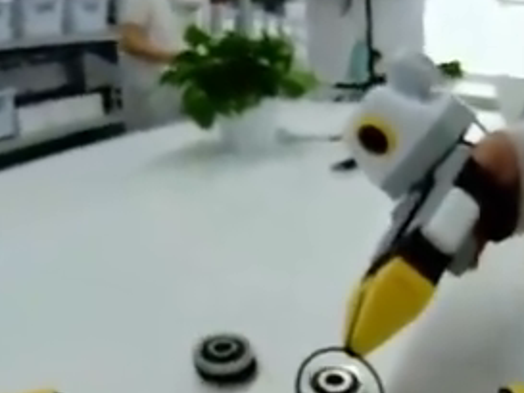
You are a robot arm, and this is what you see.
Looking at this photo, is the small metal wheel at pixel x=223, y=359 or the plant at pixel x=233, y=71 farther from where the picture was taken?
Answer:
The plant
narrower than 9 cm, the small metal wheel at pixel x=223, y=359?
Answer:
Yep
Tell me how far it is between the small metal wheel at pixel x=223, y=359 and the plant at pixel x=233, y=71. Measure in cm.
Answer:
Roughly 71.0 cm
